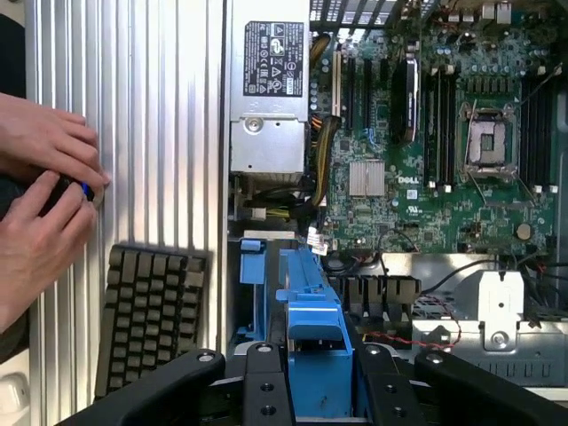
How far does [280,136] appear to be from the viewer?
298 millimetres

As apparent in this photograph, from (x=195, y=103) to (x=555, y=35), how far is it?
1.554 ft

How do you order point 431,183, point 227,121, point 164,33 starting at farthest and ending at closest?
point 164,33 > point 431,183 > point 227,121

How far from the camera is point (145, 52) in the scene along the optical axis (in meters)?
0.466

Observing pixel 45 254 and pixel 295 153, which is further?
pixel 45 254

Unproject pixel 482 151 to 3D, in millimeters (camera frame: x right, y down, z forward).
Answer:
(255, -84, 443)

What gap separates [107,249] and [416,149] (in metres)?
0.429

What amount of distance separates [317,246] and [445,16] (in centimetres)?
33.0

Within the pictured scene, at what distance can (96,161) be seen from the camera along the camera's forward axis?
43.2 cm

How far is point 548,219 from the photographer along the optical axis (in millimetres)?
448

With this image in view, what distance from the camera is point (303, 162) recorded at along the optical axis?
29.9 centimetres

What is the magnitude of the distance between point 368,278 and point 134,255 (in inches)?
11.27

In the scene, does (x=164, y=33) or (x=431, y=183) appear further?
(x=164, y=33)

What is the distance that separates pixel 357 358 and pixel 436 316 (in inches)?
12.56

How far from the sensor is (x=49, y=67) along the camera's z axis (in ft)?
1.535

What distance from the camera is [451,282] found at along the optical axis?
1.500ft

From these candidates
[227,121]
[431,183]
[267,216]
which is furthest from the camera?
[431,183]

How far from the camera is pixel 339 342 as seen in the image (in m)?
0.118

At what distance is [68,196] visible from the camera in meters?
0.405

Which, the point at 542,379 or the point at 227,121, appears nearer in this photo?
the point at 227,121

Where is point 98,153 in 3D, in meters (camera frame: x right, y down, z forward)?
(-0.230, -0.079, 0.430)

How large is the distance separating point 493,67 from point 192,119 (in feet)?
1.286

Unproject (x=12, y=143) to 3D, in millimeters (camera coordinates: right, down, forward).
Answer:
(-297, -81, 379)
